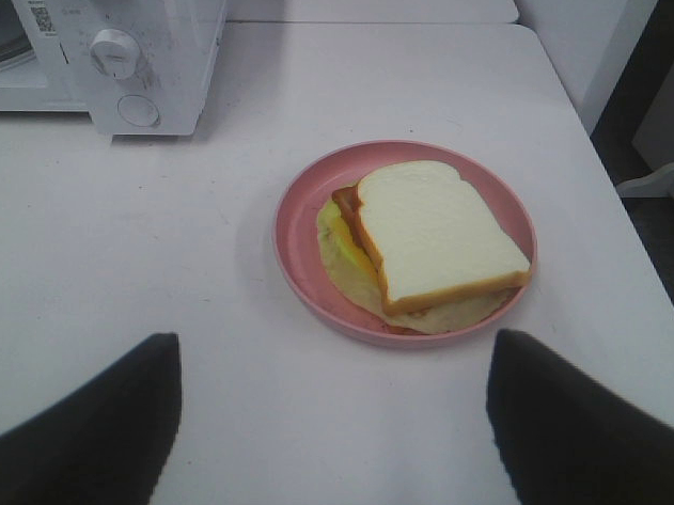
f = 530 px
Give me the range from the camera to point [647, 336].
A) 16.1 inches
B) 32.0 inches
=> A)
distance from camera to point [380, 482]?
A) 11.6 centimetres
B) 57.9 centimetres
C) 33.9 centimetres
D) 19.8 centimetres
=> C)
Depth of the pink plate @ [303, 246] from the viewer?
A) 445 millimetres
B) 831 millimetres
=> A)
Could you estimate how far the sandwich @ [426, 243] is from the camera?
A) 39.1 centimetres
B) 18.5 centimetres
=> A)
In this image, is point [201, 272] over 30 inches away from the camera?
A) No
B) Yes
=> A)
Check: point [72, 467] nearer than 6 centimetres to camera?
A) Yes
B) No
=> B)
